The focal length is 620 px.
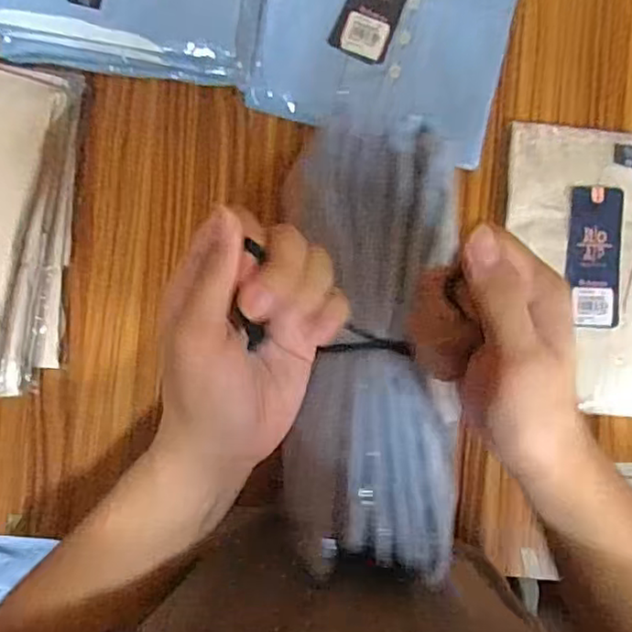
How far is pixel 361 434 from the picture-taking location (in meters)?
0.335

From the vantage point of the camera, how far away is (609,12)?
602mm

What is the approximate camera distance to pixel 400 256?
0.356m

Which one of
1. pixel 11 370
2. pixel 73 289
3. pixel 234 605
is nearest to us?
pixel 234 605

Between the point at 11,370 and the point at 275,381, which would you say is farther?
the point at 11,370

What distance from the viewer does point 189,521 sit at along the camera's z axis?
32.1cm

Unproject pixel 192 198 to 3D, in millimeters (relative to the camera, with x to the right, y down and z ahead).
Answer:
(-108, -98, 567)

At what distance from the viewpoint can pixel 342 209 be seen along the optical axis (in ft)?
1.191

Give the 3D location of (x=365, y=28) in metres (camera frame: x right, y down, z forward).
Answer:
(0.041, -0.234, 0.564)

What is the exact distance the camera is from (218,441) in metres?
0.302

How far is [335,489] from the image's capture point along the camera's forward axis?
0.341m

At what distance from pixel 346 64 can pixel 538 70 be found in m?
0.173

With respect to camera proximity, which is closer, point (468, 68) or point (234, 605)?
point (234, 605)

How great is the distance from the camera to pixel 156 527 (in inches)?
12.36

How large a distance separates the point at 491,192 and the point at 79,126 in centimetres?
36.3

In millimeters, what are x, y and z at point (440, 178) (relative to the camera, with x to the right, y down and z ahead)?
(69, -72, 358)

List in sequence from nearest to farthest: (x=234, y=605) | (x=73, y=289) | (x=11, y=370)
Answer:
(x=234, y=605)
(x=11, y=370)
(x=73, y=289)

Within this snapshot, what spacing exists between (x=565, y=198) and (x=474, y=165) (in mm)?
83

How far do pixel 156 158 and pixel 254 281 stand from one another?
1.032 feet

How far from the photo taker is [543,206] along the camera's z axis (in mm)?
554

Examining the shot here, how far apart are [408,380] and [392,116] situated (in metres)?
0.297

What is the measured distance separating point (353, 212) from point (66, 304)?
0.967ft

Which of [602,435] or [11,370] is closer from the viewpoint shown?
[11,370]
